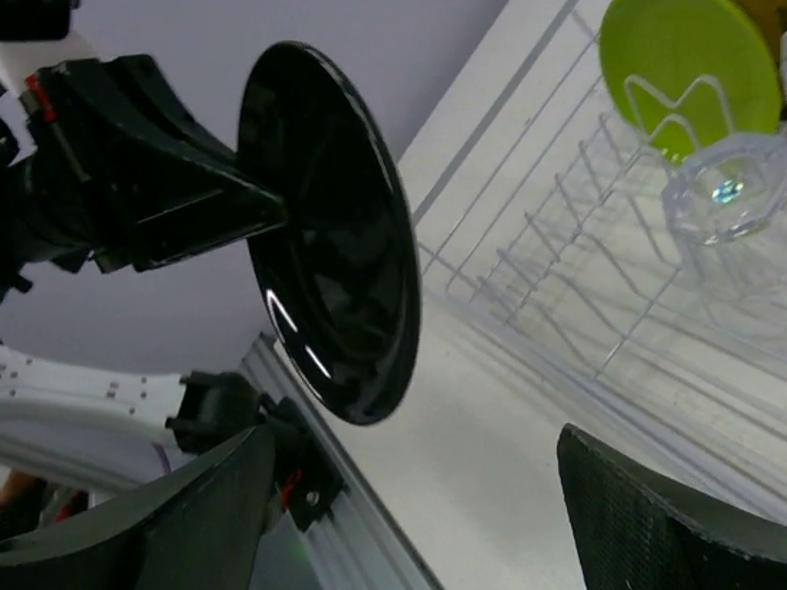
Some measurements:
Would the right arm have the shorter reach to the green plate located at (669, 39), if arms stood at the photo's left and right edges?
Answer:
yes
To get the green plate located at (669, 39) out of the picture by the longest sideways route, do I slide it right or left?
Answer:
left
